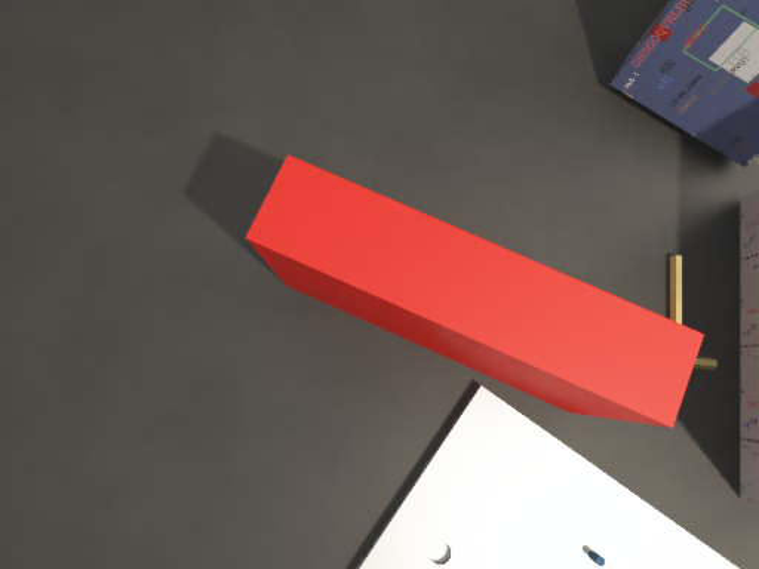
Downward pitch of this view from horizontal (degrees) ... 80°
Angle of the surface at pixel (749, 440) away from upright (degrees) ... 0°
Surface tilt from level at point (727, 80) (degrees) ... 75°
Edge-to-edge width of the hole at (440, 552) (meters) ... 0.01 m
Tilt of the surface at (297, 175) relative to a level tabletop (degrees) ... 0°
